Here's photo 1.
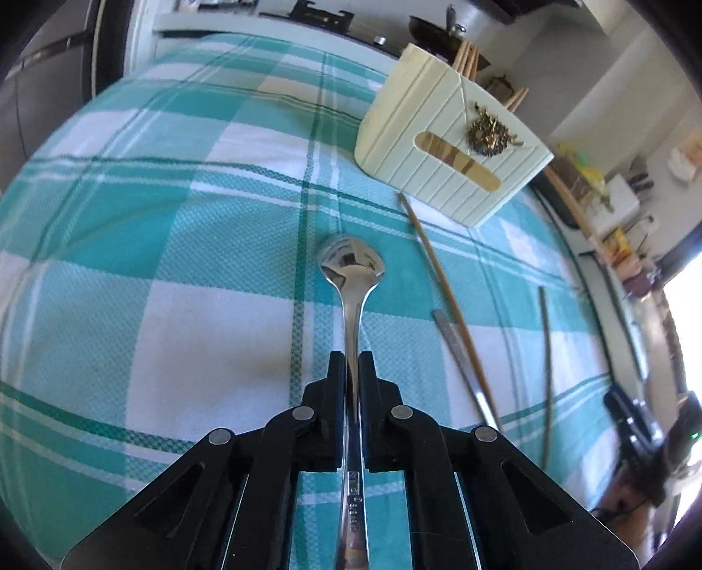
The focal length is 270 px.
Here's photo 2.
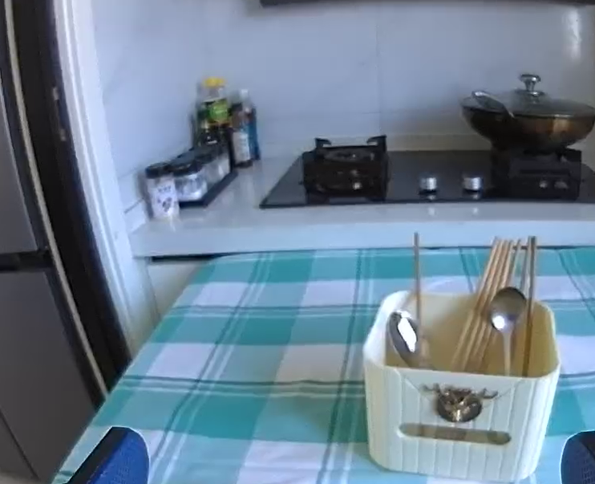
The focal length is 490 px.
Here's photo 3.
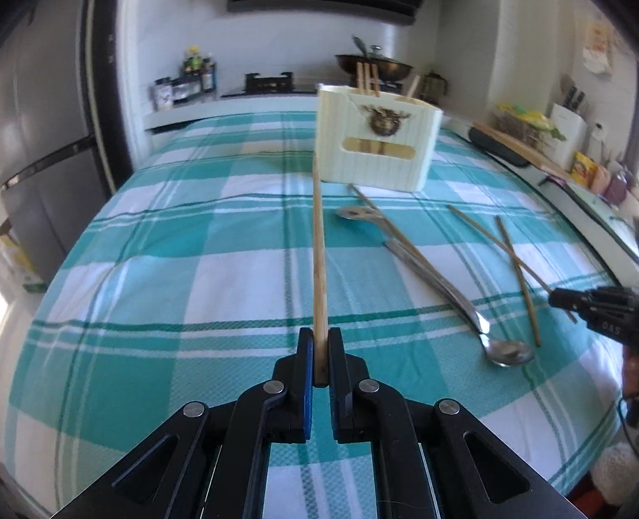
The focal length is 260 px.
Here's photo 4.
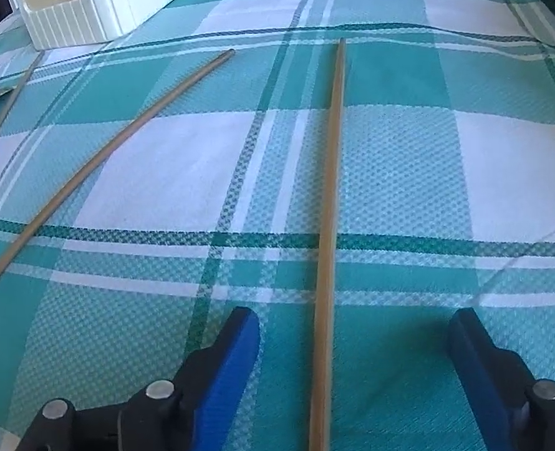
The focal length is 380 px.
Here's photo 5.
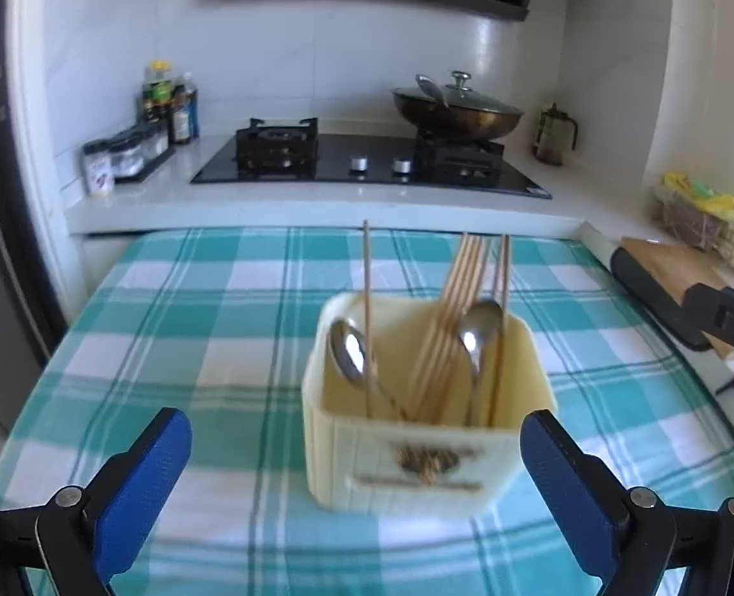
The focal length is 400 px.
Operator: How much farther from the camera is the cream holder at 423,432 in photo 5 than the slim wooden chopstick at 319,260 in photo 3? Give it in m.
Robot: 0.056m.
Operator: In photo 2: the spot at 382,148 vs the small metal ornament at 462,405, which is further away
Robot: The spot at 382,148.
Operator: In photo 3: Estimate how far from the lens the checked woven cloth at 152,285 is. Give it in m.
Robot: 0.188m.
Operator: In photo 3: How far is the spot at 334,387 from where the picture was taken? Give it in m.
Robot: 0.073m.
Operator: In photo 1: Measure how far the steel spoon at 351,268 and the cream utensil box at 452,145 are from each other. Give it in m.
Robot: 0.143m.
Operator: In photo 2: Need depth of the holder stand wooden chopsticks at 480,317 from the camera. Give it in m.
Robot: 0.440m.
